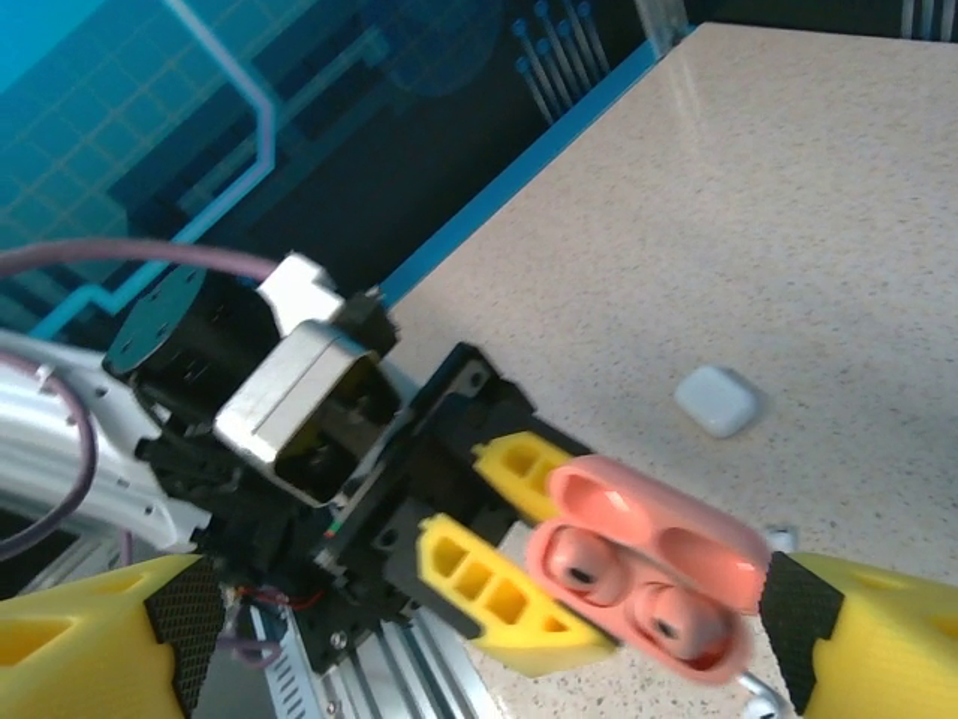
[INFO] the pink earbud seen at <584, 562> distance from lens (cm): 15.2
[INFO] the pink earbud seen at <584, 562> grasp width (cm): 1.5
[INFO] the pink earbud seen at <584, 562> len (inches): 0.8
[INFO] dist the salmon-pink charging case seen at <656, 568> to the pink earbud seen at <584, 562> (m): 0.018
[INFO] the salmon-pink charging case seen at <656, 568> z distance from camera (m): 0.148
